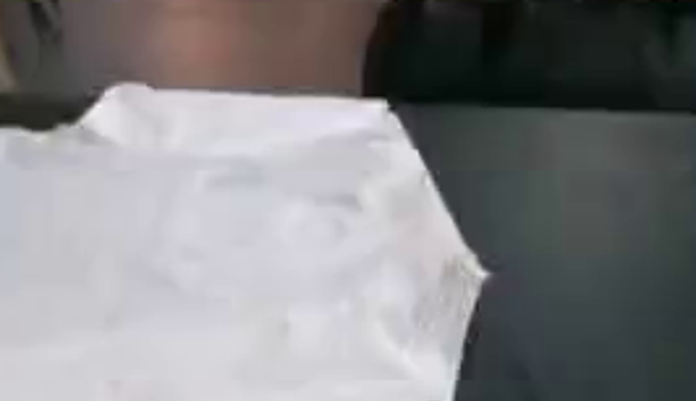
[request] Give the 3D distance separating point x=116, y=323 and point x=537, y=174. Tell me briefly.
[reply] About 24.7 cm apart.
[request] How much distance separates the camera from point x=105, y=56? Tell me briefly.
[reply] Depth: 334.7 cm.
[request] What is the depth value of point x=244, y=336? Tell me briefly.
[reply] About 35.7 cm from the camera.
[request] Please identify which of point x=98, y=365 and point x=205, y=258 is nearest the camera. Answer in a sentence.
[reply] Point x=98, y=365 is closer to the camera.
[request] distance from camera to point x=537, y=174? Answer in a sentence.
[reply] It's roughly 48.4 cm from the lens.
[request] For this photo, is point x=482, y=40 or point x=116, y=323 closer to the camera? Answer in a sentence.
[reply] That's point x=116, y=323.
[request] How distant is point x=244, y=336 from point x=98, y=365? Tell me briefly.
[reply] Estimated: 6.0 cm.
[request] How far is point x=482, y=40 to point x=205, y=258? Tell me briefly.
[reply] 109.3 cm or so.
